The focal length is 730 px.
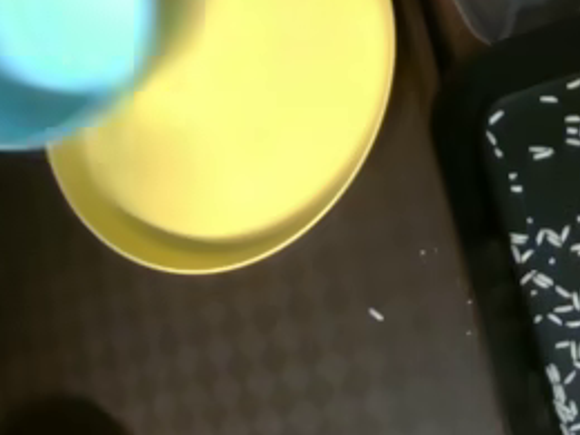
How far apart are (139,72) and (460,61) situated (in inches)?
6.05

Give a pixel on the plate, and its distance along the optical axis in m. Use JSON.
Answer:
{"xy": [273, 83], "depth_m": 0.320}

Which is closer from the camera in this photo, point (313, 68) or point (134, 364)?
point (313, 68)

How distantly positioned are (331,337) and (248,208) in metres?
0.067

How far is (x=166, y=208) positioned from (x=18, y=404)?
0.134 meters

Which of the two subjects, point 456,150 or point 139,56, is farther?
point 139,56

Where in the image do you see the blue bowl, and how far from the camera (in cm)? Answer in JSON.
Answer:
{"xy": [10, 7], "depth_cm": 36.1}

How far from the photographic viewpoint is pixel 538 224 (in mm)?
270

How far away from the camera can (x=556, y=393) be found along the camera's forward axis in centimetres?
26.6

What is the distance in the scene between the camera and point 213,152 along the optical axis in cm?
33.4

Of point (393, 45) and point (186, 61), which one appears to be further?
point (186, 61)

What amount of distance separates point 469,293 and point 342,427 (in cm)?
7.9

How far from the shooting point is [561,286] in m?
0.266

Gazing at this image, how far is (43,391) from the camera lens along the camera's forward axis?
37.8cm

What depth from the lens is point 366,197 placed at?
301 millimetres

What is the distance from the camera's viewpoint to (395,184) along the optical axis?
295 mm

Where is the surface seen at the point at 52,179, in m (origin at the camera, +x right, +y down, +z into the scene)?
(-0.121, -0.020, 0.381)

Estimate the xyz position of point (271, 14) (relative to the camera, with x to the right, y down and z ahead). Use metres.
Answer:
(-0.008, -0.092, 0.322)

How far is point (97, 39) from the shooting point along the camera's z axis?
0.349m
